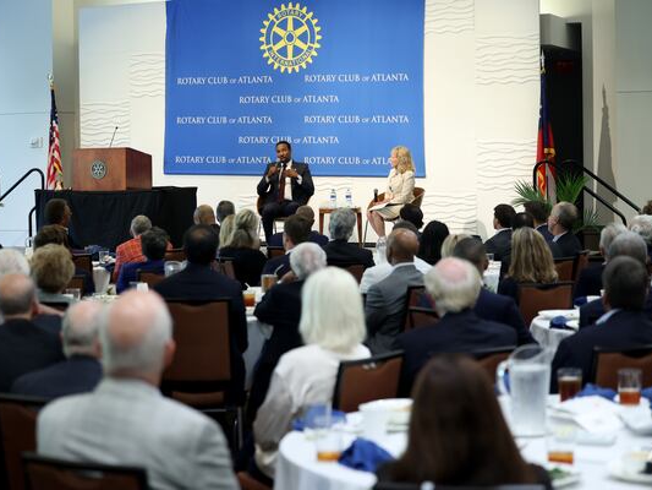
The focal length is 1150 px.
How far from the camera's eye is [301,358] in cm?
409

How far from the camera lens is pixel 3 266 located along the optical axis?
5390 mm

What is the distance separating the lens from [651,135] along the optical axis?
1455 cm

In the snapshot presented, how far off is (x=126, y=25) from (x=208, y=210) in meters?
6.80

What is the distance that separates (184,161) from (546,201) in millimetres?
5223

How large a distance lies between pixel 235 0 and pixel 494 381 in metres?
12.2

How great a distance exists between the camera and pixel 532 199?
13677 mm

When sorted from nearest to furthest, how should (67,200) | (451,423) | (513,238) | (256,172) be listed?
1. (451,423)
2. (513,238)
3. (67,200)
4. (256,172)

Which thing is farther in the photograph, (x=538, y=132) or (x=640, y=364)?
(x=538, y=132)

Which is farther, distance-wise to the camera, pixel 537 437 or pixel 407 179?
pixel 407 179

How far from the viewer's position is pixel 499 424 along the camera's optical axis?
2297 mm

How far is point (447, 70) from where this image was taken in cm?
1474

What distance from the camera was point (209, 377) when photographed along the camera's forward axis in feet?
19.7

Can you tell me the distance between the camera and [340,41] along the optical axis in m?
15.2

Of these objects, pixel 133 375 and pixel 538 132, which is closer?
pixel 133 375

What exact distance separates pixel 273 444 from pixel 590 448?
118 cm

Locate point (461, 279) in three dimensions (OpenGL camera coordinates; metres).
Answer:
(0.52, -0.13, -4.45)

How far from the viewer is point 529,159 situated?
14.4 m

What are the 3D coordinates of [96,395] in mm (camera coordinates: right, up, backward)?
(-557, -363, -2785)

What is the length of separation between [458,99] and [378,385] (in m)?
10.9

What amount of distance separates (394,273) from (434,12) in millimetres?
9037

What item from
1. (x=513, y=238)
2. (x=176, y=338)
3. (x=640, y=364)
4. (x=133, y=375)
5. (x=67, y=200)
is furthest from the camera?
(x=67, y=200)

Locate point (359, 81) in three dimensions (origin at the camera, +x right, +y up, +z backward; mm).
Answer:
(432, 2136, -15084)
